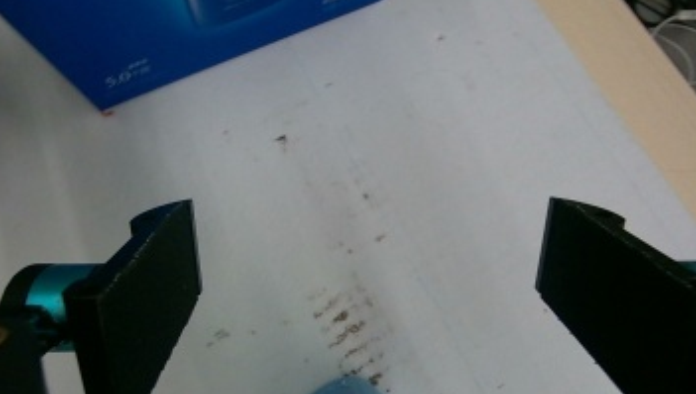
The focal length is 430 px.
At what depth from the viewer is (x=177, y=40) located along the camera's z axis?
28.5cm

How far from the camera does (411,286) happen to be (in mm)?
299

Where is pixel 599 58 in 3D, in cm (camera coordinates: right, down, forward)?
(21.7, -12.0, 38.3)

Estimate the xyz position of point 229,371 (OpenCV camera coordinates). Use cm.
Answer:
(-7.8, 11.4, 27.5)

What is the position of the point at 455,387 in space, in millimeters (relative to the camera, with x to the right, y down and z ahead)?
(70, 124, 285)

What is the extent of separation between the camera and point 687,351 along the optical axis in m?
0.068

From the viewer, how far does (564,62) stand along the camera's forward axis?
358 millimetres

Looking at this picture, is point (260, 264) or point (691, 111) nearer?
point (260, 264)

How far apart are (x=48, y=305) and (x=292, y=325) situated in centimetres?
22.9

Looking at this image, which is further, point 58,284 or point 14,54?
point 14,54

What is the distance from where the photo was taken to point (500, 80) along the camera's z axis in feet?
1.144

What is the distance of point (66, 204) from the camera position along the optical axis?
0.963 ft

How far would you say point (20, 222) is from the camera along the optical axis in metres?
0.288

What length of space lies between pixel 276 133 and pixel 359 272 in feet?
0.391

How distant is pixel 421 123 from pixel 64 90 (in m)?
0.275

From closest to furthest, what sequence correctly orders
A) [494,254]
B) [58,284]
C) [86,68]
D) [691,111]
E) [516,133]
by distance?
[58,284] → [86,68] → [494,254] → [516,133] → [691,111]

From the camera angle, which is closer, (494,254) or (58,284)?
(58,284)

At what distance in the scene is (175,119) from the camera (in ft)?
1.038

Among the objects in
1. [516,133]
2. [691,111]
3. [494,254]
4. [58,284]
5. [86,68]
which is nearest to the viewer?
[58,284]

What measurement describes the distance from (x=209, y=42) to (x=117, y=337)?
0.911ft

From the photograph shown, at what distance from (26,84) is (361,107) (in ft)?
0.849

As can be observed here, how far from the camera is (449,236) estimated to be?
1.019 feet

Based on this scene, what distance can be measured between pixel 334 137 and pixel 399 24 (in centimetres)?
11.5
